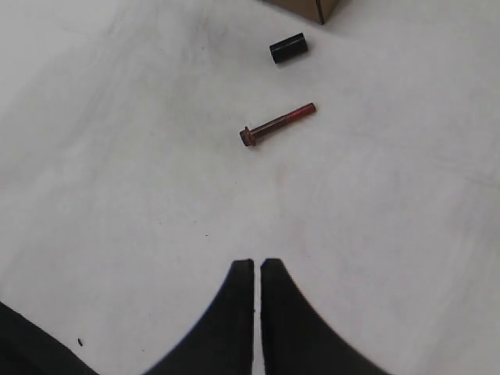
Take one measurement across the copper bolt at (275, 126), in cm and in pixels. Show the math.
Real size ≈ 7.1 cm
Edge pixels: (242, 139), (313, 113)
Size in the image = √((313 − 242)² + (139 − 113)²) = 76 px
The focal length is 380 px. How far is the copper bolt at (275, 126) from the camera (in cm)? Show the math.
Distance = focal length × real size ÷ size in the image = 380 × 7.1 ÷ 76 = 35.5 cm
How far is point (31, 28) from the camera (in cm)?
48.7
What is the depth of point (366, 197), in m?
0.332
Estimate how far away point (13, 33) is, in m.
0.495
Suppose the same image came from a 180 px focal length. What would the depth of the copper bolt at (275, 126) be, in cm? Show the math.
Distance = focal length × real size ÷ size in the image = 180 × 7.1 ÷ 76 = 16.8 cm
